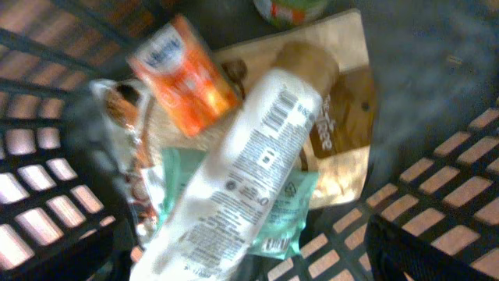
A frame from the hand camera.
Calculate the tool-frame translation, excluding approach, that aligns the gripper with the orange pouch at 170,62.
left: 57 millimetres and up: 42 millimetres

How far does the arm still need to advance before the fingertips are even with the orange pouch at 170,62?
approx. 119 millimetres

